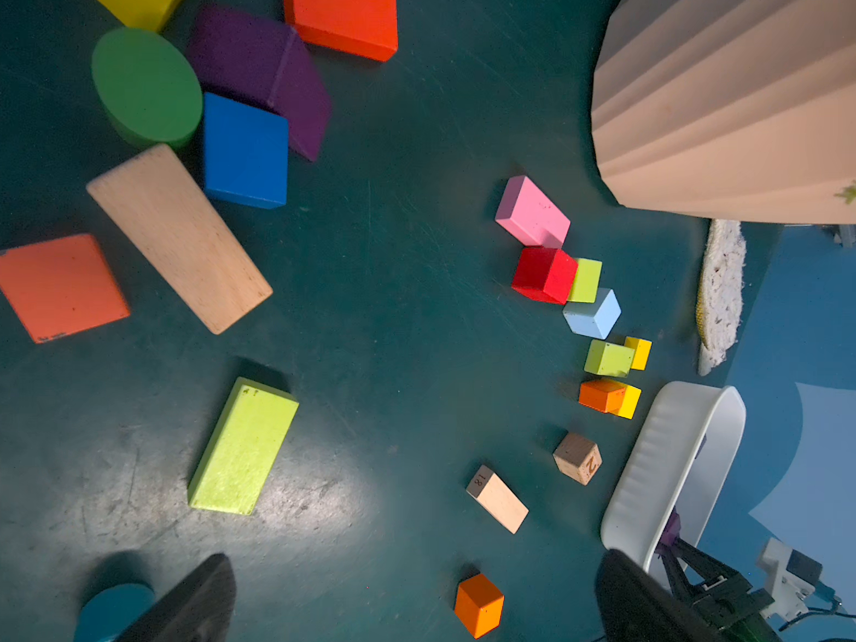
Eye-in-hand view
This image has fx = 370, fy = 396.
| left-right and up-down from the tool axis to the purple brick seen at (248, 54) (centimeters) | left: 6.4, then up: 12.0 |
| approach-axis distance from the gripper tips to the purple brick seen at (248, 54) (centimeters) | 11.3 |
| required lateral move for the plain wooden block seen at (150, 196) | left |
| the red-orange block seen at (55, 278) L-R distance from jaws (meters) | left: 0.126 |
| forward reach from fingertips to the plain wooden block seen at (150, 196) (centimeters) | 7.4 |
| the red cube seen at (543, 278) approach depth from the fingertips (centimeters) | 18.3 |
